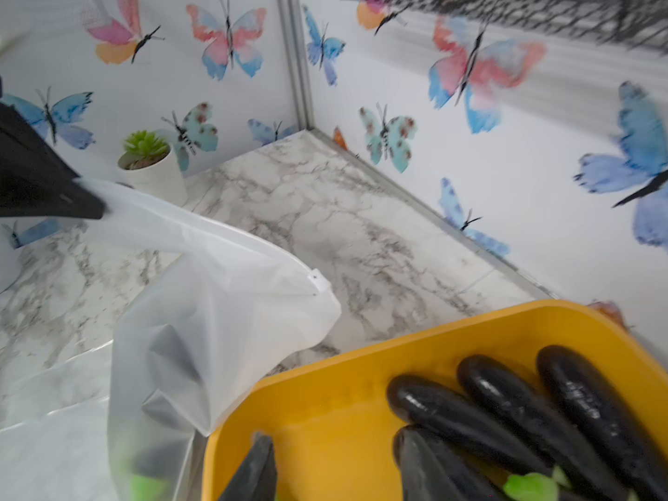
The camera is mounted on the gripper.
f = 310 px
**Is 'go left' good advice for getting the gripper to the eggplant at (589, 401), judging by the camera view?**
no

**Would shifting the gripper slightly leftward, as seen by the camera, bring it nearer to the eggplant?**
no

